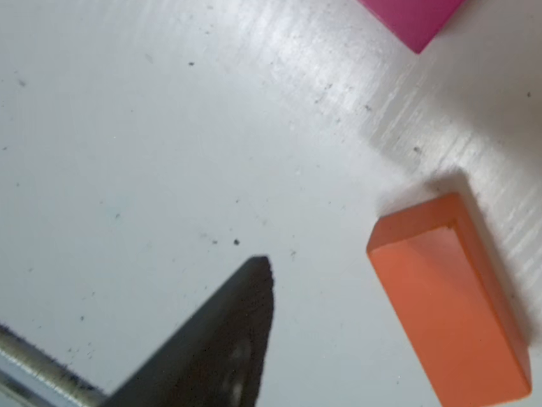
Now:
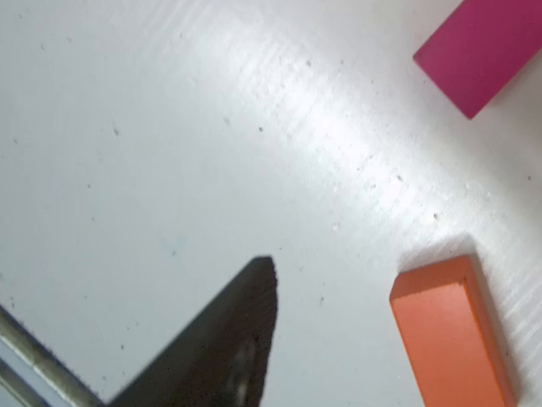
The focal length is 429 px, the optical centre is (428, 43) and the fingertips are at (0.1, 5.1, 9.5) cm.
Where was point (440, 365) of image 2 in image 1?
[433, 317]
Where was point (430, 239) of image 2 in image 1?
[412, 176]
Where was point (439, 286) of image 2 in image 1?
[424, 232]
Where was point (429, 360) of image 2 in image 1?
[419, 313]
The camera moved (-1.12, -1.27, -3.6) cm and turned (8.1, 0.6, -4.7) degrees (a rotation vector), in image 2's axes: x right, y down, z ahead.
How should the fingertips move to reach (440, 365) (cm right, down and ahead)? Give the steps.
In image 1: (433, 317)
Lens distortion: small, but non-square pixels can throw off triangulation
Depth ≈ 15.2 cm
Right of the camera ≈ 0.4 cm
Down from the camera ≈ 10.7 cm
From the fingertips = (right, down, depth) - fingertips = (0.4, 10.7, 15.2) - (0.1, 5.1, 9.5) = (0.3, 5.6, 5.7) cm
Is that point where the fingertips would close? no
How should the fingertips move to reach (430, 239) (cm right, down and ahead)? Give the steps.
In image 1: (412, 176)
Lens distortion: small
Without the rotation = (412, 176) rotated by (-8.1, -0.6, 4.7) degrees = (392, 244)
Shift in x = 392 - 430 = -38 px
Pixels from centre = 392 - 428 = -36 px
Depth = (focal length * move right - pixels from centre * move ahead) / shift = (429 * (-1.12) - (-36) * (-3.6)) / (-38) = (-480.48 - 129.6) / (-38) = -610.08 / (-38) = 16.1 cm
Right of the camera ≈ 0.1 cm
Down from the camera ≈ 6.9 cm
From the fingertips = (right, down, depth) - fingertips = (0.1, 6.9, 16.1) - (0.1, 5.1, 9.5) = (0.0, 1.8, 6.6) cm
Is that point where the fingertips would close? no
